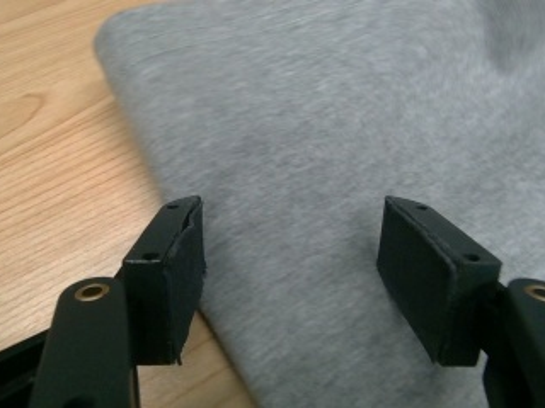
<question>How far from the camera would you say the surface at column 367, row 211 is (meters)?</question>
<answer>The surface at column 367, row 211 sits about 0.102 m away.</answer>
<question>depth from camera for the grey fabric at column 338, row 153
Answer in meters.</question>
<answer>Maybe 0.109 m.</answer>
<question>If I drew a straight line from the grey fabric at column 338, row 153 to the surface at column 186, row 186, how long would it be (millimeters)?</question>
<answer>It comes to 45 mm.</answer>
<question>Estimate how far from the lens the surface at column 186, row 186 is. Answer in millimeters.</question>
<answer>Around 100 mm.</answer>
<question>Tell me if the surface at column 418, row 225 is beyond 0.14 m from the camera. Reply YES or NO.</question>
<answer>NO</answer>
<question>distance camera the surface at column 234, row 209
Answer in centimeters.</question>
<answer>Looks like 9.8 cm.</answer>
